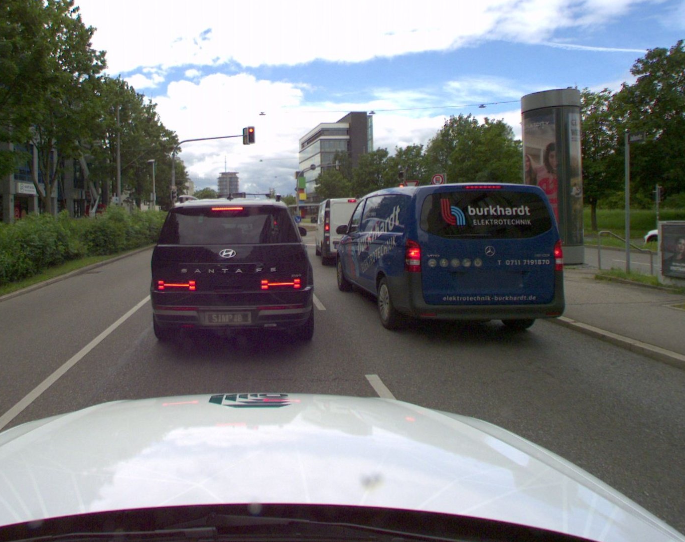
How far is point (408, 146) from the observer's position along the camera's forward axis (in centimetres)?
6131

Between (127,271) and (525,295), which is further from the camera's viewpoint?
(127,271)

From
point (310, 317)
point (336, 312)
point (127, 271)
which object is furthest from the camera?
point (127, 271)

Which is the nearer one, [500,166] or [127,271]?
[127,271]

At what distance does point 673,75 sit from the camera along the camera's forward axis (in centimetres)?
3581

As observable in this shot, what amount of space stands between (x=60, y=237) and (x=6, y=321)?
7544 mm

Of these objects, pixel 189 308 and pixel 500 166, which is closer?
pixel 189 308

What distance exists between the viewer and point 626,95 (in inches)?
1473

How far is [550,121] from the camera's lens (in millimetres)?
14458

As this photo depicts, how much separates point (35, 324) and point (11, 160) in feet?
49.6

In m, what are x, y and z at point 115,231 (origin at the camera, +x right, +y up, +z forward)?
(-8.51, 1.38, 16.74)

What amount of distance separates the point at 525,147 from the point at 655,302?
25.6 ft

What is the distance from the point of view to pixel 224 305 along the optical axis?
4.96m

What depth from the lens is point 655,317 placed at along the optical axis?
24.2ft

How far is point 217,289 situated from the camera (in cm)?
493

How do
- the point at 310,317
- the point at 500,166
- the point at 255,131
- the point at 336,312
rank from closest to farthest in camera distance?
1. the point at 310,317
2. the point at 336,312
3. the point at 255,131
4. the point at 500,166

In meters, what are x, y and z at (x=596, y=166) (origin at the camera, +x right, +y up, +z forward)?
(16.37, 7.07, 35.84)

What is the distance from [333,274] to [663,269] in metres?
6.15

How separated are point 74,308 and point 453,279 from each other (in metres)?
6.03

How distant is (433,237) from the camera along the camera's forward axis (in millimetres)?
5849

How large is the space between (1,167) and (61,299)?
1475 centimetres

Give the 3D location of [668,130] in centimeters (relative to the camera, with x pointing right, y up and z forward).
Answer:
(2185, 985, 3792)

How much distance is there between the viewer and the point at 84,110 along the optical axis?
76.3 feet
